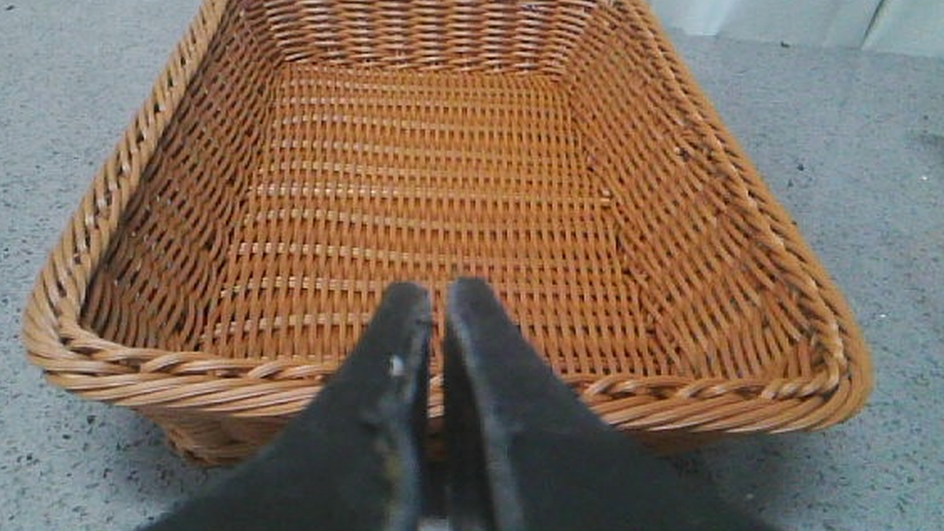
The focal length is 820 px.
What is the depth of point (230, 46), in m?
0.422
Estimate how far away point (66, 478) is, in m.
0.258
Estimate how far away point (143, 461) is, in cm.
26.5
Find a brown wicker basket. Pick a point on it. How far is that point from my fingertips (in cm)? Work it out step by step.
Where the fingertips would meet: at (433, 378), depth ≈ 11.6 cm
Brown wicker basket: at (355, 128), depth ≈ 43.0 cm
Forward = object depth - fingertip depth = 43.0 - 11.6 = 31.4 cm
Right of the fingertips ≈ -4.2 cm
Down from the fingertips ≈ -4.1 cm
Distance = √(forward² + right² + down²) = √(31.4² + (-4.2)² + (-4.1)²) = 31.9 cm
